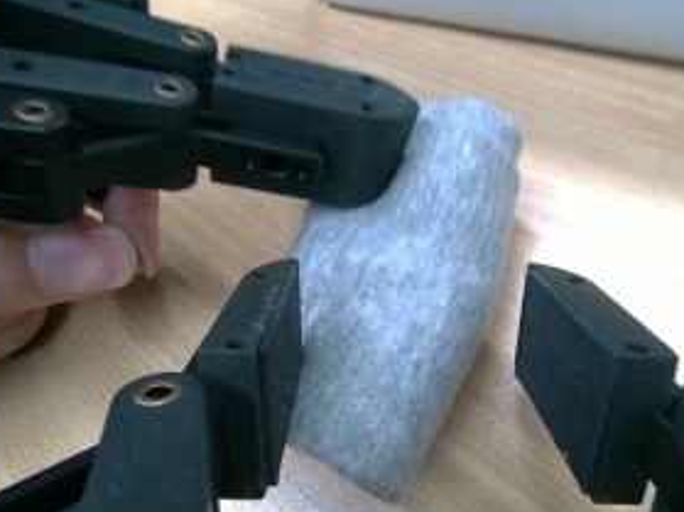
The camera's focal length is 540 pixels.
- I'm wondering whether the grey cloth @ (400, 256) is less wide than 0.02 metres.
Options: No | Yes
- No
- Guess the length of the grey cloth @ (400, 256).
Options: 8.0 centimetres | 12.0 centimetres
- 8.0 centimetres
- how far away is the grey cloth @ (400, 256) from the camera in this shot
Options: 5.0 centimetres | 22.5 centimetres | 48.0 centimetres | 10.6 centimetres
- 10.6 centimetres
